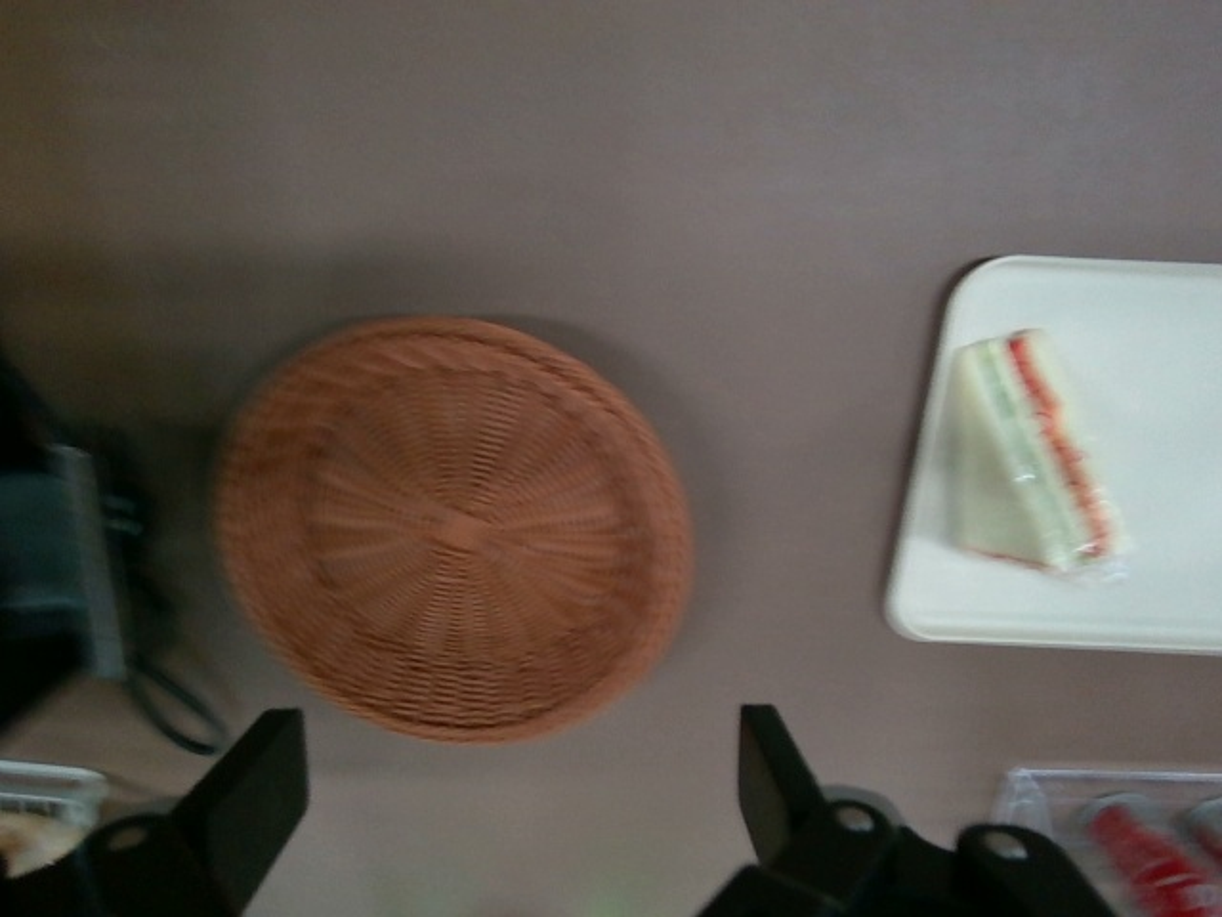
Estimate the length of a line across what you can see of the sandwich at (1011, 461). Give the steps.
Real span: about 8.7 cm
Edge pixels: (947, 485), (1078, 437)
Span in pixels = sqrt((1078 - 947)^2 + (485 - 437)^2) = 140 px
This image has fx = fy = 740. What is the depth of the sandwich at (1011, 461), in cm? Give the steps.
Distance = focal length * real span / span in pixels = 740 * 8.7 / 140 = 46.0 cm
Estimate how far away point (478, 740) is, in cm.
51.6
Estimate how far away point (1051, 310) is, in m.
0.45
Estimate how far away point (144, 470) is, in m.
0.50
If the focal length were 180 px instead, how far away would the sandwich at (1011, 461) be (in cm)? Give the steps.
Distance = focal length * real span / span in pixels = 180 * 8.7 / 140 = 11.2 cm
